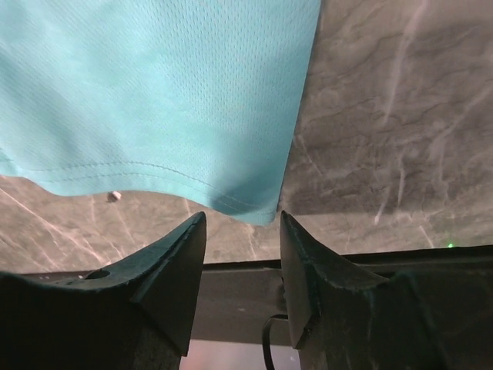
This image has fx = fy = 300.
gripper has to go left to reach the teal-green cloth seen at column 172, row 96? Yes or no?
Yes.
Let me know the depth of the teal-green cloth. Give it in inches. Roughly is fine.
About 5 inches.
